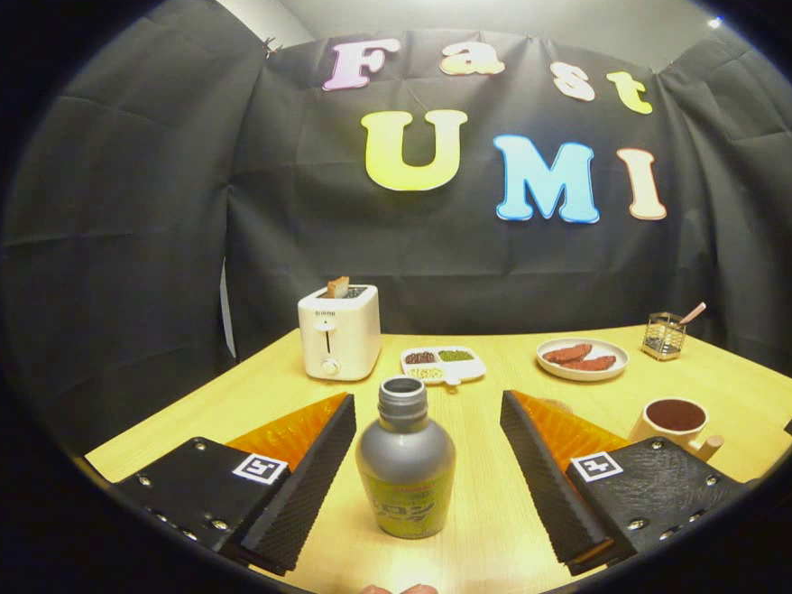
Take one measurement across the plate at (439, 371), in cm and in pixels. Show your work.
True size ≈ 14.7 cm
Opposite edges: (401, 365), (483, 365)
Size in pixels = 483 - 401 = 82 px
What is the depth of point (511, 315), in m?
0.774
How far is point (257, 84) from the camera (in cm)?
70.2
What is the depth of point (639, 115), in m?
0.753
